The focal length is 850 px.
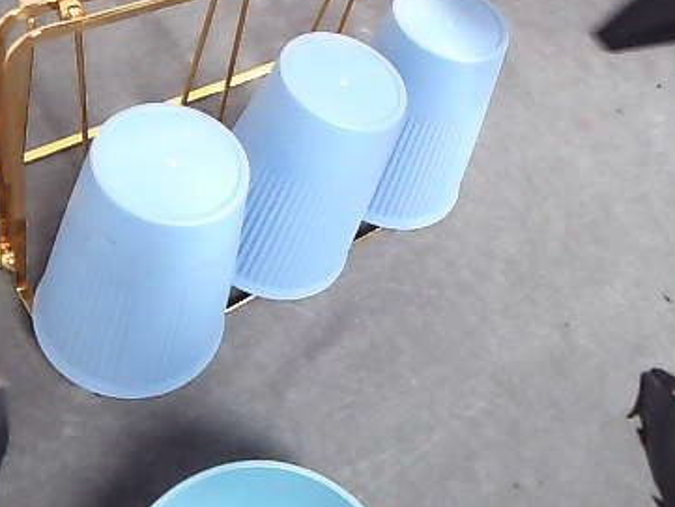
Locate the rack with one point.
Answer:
[88, 0]

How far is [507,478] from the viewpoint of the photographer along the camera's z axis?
1.475 feet

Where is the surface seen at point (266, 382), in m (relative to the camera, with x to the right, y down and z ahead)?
(-0.036, 0.065, 0.434)

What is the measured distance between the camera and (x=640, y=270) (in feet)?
1.795

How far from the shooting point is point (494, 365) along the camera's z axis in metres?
0.480

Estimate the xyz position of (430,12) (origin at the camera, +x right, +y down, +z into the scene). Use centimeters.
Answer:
(4.3, -11.1, 38.5)

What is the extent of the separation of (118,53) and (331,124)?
23.0 cm

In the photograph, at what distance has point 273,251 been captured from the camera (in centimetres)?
38.5

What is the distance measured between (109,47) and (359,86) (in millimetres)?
226

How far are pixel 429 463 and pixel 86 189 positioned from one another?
0.235 m

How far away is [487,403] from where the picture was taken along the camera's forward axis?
1.532 feet

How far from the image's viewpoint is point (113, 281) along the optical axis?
0.309 metres

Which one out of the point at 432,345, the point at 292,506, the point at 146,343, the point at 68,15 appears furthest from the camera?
the point at 432,345

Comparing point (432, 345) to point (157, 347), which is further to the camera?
point (432, 345)

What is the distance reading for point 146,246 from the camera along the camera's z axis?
293 millimetres

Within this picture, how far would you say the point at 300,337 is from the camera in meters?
0.452

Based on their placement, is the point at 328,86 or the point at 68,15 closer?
the point at 68,15

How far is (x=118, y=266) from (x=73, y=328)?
0.053 m
